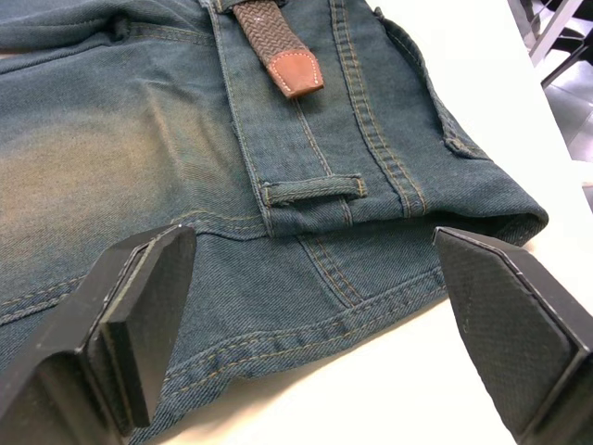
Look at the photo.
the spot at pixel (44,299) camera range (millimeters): 151
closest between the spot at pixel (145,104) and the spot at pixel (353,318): spot at pixel (353,318)
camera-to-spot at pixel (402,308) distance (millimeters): 166
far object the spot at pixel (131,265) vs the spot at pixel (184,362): spot at pixel (184,362)
